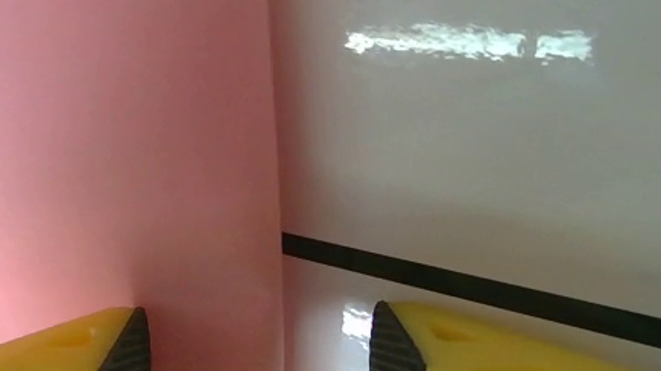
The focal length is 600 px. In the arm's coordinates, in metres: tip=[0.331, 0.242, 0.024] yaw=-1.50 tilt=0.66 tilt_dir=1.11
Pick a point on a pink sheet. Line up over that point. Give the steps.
Pink sheet: at (93, 66)
Where the gripper would land: (304, 301)
Gap right in the picture ≈ -0.039 m
Gap up in the picture ≈ 0.041 m
Picture right, in the arm's axes = (cos(yaw), sin(yaw)) = (cos(-1.50), sin(-1.50)) = (0.071, -0.997)
Picture up, in the arm's axes = (-sin(yaw), cos(yaw)) = (0.997, 0.071)
Move = gap right × picture right + gap up × picture up = -0.039 × (0.071, -0.997) + 0.041 × (0.997, 0.071) = (0.038, 0.042) m
Target = tip + move = (0.331, 0.242) + (0.038, 0.042) = (0.369, 0.284) m
Distance to move = √(0.038² + 0.042²) = 0.057 m
Lined up before the move (within 0.02 m)? 0.057 ≥ 0.02, so no
